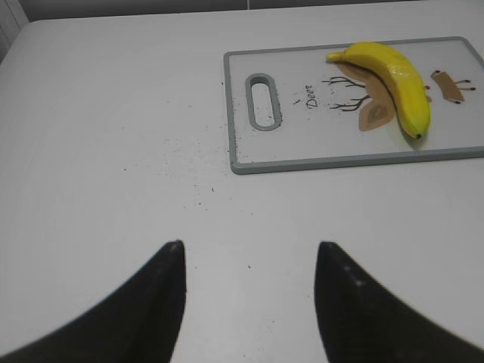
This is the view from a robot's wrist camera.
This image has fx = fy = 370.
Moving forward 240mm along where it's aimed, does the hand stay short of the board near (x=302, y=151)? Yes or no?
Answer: Yes
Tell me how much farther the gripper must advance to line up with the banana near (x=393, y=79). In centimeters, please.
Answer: Approximately 36.1cm.
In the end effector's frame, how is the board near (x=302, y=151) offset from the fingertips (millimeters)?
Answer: Measured from the fingertips in the tool frame, the board near (x=302, y=151) lies 64mm to the right, 55mm down and 304mm forward.
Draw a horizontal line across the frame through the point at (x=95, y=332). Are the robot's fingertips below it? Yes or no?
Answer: No.
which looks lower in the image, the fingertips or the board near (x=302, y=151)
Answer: In the image, the fingertips appear lower than the board near (x=302, y=151).
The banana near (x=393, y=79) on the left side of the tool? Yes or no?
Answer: No
